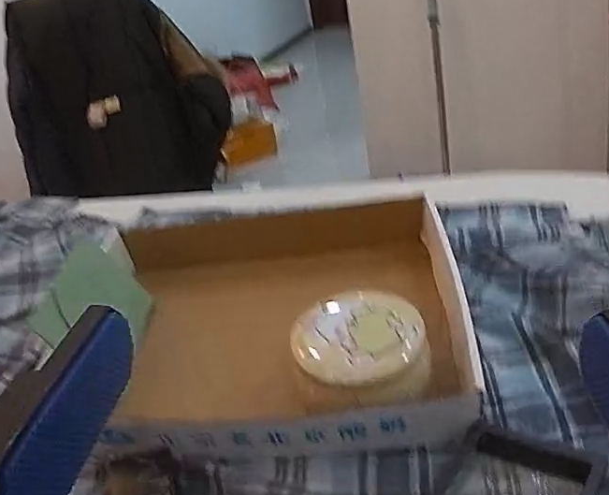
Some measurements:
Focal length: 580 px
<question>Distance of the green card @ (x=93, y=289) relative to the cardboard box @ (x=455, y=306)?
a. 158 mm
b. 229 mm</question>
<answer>b.</answer>
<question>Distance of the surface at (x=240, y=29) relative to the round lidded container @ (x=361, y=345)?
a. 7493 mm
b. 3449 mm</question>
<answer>b.</answer>
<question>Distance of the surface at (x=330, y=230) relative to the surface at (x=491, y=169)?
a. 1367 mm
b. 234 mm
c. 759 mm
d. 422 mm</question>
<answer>a.</answer>
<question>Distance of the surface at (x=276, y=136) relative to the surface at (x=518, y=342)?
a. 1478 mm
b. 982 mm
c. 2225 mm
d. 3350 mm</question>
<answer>c.</answer>
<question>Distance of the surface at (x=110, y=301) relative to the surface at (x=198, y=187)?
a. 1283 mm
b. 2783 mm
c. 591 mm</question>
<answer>a.</answer>
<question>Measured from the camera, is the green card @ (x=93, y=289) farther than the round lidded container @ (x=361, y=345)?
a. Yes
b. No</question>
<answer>a.</answer>
